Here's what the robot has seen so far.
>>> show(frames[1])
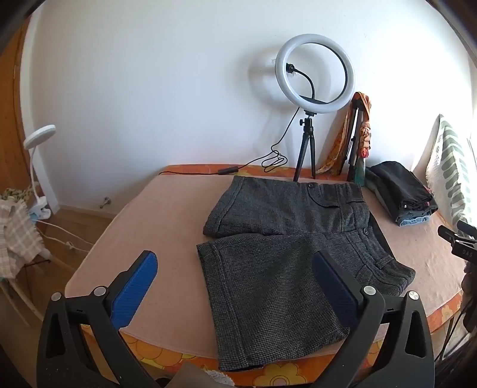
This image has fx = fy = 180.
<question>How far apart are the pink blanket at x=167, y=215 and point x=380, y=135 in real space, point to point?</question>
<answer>About 731mm</answer>
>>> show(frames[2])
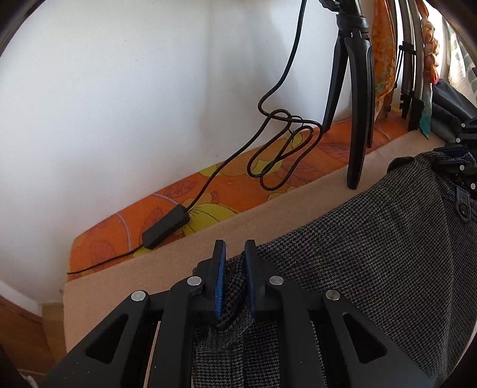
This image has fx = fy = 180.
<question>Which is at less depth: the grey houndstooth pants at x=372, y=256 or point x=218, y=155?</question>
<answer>The grey houndstooth pants at x=372, y=256</answer>
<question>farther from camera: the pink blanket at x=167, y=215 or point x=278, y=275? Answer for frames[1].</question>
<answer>The pink blanket at x=167, y=215</answer>
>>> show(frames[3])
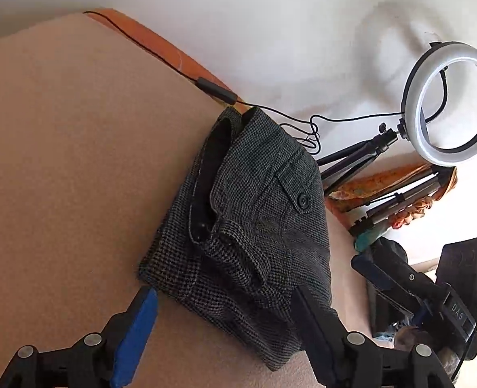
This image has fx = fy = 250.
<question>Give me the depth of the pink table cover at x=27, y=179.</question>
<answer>About 117mm</answer>
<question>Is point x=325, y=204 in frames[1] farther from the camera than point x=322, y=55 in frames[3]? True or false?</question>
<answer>True</answer>
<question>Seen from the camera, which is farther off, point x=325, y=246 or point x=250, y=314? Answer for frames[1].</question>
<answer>Point x=325, y=246</answer>
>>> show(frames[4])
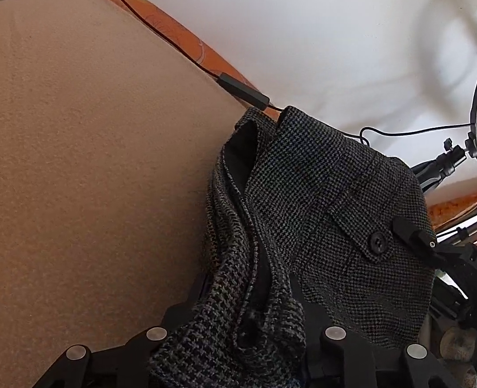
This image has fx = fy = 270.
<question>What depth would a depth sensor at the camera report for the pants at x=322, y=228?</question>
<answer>About 142mm</answer>
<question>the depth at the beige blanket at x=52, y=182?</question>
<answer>About 115mm</answer>
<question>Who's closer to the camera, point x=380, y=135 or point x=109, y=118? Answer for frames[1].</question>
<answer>Point x=380, y=135</answer>
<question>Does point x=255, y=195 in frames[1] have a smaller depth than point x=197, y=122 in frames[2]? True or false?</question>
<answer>False</answer>
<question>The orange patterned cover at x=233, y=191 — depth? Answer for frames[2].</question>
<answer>About 212mm</answer>
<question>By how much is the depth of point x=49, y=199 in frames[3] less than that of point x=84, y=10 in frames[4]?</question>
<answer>77mm</answer>
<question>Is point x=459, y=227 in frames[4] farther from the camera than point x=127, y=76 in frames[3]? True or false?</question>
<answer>True</answer>
